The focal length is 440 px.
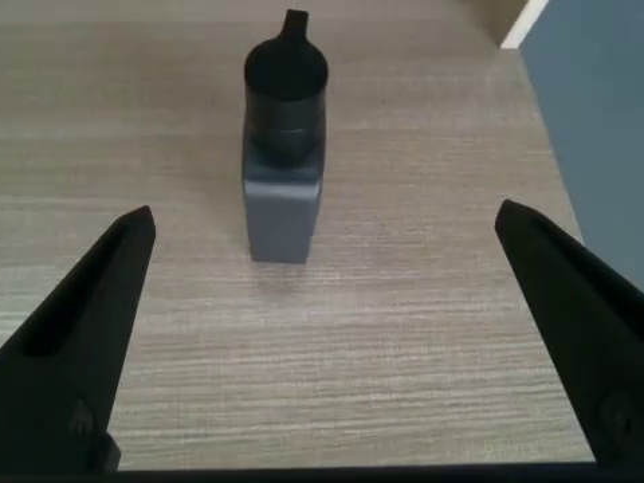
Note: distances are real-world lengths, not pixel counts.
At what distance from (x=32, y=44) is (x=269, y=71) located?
26.5 centimetres

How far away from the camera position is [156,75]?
310 mm

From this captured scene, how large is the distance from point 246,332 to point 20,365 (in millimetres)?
183

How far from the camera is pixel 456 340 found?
0.846 feet

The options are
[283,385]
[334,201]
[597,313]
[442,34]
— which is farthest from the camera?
[442,34]

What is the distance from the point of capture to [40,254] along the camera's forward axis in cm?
25.1

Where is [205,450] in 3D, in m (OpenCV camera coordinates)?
(-0.060, 0.108, 0.222)

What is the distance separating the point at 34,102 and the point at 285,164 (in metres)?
0.226

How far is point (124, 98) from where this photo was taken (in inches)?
11.77

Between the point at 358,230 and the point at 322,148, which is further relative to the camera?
the point at 358,230

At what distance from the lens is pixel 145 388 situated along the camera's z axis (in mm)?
230

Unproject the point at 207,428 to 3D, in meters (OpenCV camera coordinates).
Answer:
(-0.061, 0.098, 0.226)

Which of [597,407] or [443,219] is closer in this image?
[597,407]

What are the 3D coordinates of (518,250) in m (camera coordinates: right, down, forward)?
(0.049, 0.002, 0.112)

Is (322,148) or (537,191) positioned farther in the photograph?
(537,191)

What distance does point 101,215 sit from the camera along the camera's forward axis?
264 millimetres

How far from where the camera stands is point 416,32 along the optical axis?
354 millimetres

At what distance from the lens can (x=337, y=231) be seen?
0.910 ft

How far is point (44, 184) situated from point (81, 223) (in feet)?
0.128

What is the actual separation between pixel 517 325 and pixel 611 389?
19.5 cm

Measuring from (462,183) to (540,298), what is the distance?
0.208m

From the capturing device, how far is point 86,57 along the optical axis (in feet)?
1.016

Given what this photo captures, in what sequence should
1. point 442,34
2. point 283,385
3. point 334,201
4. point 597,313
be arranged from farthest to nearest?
point 442,34 → point 334,201 → point 283,385 → point 597,313
